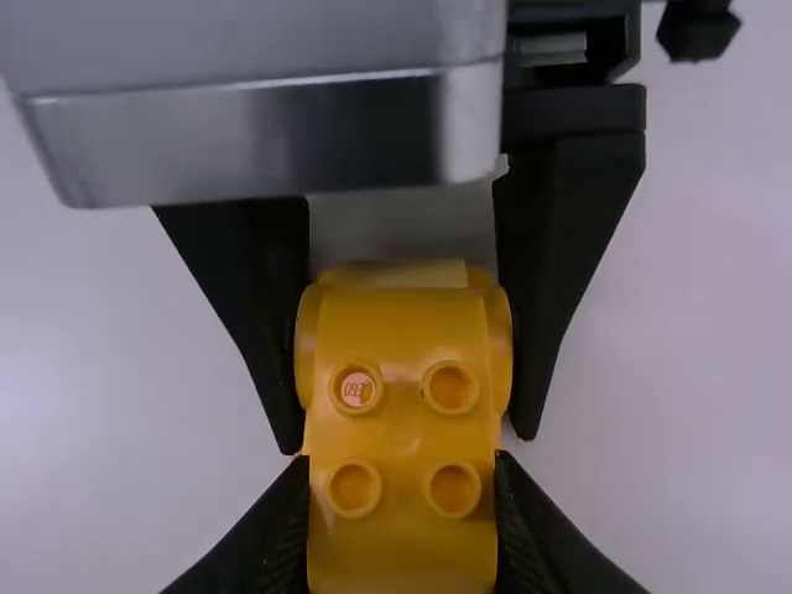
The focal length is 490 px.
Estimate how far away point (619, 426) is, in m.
0.139
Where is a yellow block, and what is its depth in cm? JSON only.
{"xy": [402, 358], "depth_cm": 8.8}
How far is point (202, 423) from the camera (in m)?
0.145
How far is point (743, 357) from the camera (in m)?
0.144
